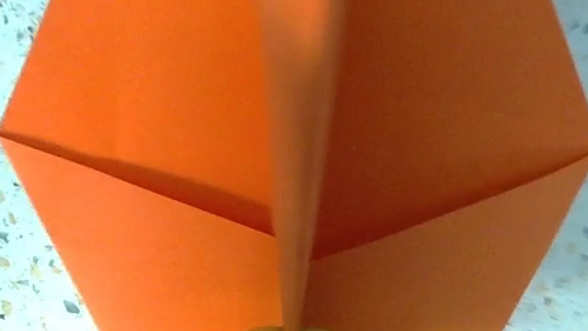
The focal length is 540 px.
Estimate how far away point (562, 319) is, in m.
0.108
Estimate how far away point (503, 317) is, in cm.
10.1
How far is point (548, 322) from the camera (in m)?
0.108
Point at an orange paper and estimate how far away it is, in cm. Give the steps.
Position in the image: (298, 108)
Endpoints: (10, 102), (585, 102)
Apparent size = 585 - 10 = 575 px
Actual size ~ 9.9 cm
Depth = focal length * actual size / apparent size = 540 * 9.9 / 575 = 9.3 cm
